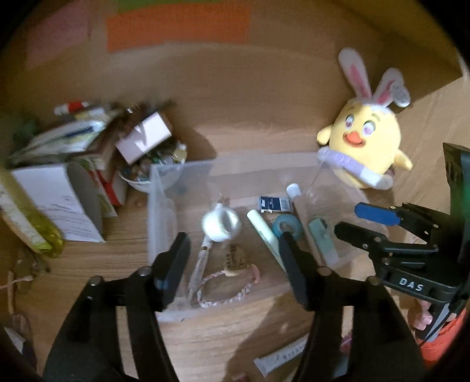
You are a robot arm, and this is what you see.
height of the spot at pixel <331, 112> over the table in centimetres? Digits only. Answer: 10.3
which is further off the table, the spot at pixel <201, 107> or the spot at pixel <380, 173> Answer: spot at pixel <201, 107>
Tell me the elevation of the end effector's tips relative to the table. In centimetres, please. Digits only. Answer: 9.0
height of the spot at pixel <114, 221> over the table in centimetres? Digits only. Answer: 0.0
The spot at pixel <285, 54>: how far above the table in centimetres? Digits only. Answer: 20.3
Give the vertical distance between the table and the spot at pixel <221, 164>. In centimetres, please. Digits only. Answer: 7.1
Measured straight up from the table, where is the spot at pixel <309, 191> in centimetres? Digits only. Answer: 0.0
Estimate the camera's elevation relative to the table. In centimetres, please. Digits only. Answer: 20.9
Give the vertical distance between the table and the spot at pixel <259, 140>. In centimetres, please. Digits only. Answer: 2.9
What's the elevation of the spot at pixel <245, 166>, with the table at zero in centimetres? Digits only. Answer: 6.3
